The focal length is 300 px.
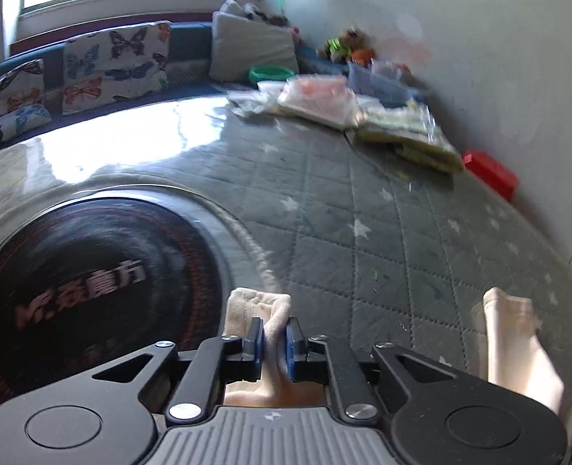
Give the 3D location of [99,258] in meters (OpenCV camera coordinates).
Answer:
(-0.151, 0.019, 0.210)

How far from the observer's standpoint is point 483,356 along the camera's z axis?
19.8 centimetres

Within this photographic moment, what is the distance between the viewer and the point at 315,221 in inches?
11.17

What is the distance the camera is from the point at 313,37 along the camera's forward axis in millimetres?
1938

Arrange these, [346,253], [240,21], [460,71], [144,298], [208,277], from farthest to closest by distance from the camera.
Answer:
[240,21]
[460,71]
[346,253]
[208,277]
[144,298]

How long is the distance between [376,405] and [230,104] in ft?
1.675

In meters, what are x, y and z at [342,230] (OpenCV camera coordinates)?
(0.054, -0.002, 0.282)

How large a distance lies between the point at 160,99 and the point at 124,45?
41.0 centimetres

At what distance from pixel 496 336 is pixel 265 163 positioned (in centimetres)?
30.5

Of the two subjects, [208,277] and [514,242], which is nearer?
[208,277]

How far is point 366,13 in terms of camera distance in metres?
1.541

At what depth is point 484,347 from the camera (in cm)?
20.6

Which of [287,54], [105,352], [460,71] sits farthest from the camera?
[287,54]

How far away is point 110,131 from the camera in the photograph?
36.1 centimetres

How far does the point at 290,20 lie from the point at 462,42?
1.417 metres

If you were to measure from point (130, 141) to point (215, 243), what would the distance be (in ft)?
0.723

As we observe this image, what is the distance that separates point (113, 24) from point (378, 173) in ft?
6.776

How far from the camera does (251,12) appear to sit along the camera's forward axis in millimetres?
1635

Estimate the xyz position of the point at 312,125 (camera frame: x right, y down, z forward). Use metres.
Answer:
(0.044, -0.174, 0.468)

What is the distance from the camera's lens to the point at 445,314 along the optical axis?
0.745 feet

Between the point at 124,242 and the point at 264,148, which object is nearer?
the point at 124,242

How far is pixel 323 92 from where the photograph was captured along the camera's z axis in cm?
45.2

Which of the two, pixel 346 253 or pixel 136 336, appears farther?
pixel 346 253
